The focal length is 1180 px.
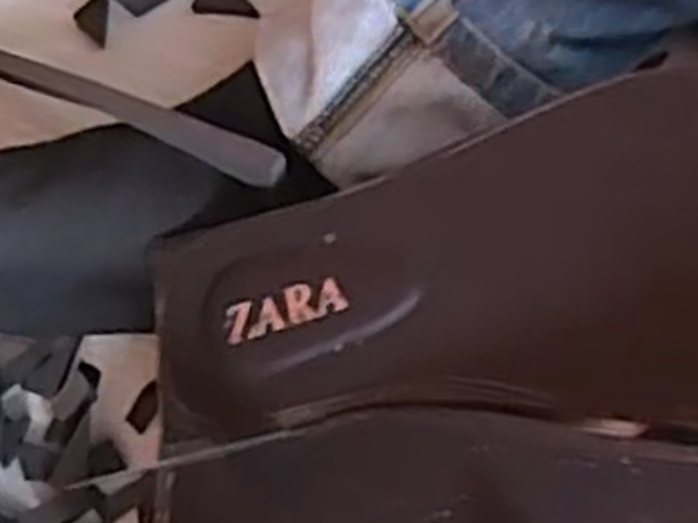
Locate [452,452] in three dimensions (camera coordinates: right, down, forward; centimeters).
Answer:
(2.9, 5.4, 34.0)

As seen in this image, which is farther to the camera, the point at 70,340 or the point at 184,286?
the point at 70,340

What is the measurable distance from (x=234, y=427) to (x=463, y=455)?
0.275ft

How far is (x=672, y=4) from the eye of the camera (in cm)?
43.6

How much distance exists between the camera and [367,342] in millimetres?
372

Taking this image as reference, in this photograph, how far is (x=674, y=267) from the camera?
329 mm

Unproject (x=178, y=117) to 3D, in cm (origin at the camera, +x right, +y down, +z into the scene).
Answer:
(-6.2, -5.3, 42.6)

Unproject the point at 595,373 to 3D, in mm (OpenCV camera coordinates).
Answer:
(68, 31, 332)

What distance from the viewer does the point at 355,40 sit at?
1.391 feet

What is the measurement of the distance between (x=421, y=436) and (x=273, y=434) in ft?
0.179

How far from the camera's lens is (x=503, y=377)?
0.347m

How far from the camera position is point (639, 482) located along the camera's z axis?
305mm

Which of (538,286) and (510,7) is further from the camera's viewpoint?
(510,7)

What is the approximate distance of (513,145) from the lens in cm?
36.3

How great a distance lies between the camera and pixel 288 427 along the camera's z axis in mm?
375

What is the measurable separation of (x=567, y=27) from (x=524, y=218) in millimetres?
105

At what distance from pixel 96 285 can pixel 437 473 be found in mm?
157

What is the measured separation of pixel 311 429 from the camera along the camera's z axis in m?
0.370

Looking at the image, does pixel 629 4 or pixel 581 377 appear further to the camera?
pixel 629 4

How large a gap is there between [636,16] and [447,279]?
0.455ft

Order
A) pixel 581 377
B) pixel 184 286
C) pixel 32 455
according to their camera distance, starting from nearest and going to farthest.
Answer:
pixel 581 377, pixel 184 286, pixel 32 455

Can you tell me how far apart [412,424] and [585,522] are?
6.0 cm

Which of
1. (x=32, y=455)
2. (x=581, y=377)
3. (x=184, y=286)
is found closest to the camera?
(x=581, y=377)
